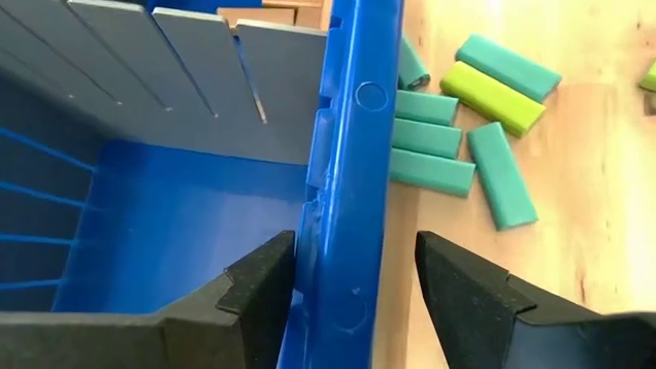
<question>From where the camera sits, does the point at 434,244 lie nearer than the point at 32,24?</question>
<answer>Yep.</answer>
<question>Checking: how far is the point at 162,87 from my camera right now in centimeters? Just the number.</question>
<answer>18.7</answer>
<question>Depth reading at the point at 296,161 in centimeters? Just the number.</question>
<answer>25.1</answer>
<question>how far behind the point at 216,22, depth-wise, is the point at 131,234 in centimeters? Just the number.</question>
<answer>12.7</answer>
